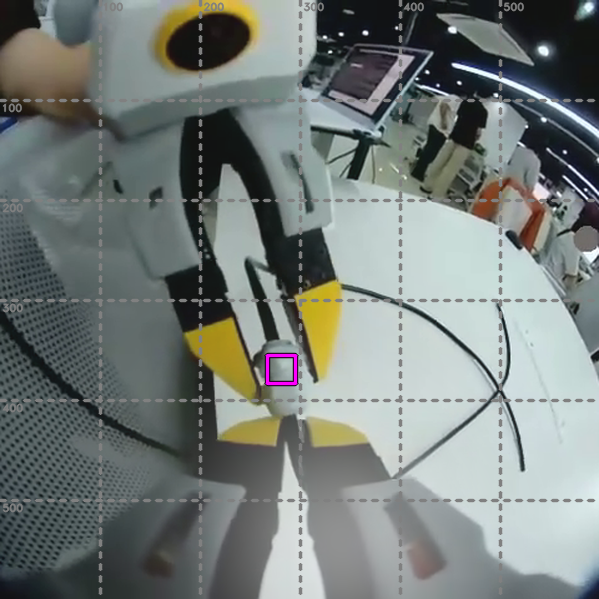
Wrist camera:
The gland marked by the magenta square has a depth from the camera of four inches.
